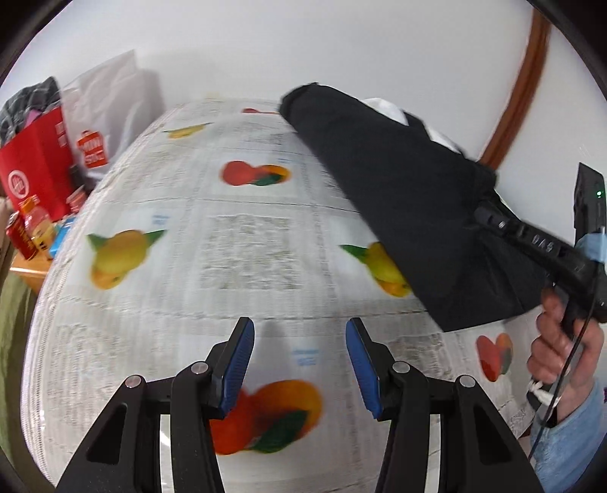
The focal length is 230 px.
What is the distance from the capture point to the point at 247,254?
0.577 ft

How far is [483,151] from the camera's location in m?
0.53

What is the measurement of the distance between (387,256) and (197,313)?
0.17m

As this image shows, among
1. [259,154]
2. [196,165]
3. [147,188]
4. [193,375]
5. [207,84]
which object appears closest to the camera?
[193,375]

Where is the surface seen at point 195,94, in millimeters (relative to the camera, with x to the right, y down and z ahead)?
(-238, -379, 386)

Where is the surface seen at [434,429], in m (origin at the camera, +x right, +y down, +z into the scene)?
(0.095, 0.118, 0.113)

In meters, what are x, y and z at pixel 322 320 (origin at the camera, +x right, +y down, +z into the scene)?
(0.014, 0.039, 0.155)

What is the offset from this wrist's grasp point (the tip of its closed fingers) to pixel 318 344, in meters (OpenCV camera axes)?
(0.011, 0.018, 0.013)

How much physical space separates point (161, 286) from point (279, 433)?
0.401ft

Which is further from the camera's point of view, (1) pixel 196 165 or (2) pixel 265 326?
(1) pixel 196 165

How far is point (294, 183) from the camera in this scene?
0.24 m

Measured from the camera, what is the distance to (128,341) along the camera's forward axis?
0.371 feet

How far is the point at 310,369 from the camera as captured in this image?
133mm

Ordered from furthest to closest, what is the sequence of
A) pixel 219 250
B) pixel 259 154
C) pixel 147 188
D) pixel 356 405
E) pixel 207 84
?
pixel 207 84 > pixel 259 154 > pixel 147 188 > pixel 219 250 > pixel 356 405

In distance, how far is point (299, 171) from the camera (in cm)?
26.3

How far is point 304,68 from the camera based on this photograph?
14.88 inches

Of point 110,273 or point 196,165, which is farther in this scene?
point 196,165

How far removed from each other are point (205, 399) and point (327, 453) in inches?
3.53

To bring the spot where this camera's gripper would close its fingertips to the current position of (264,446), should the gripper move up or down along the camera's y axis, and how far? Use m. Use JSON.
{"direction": "down", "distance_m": 0.067}

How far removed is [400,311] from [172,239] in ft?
0.63

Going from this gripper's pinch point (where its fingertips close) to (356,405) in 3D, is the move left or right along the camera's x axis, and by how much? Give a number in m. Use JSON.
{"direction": "right", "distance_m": 0.035}

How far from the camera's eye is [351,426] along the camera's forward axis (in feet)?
0.37

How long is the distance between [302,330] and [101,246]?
0.597 ft

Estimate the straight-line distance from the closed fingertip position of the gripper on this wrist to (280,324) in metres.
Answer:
0.02

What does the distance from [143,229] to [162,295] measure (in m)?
0.07

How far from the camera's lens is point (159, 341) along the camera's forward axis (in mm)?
120
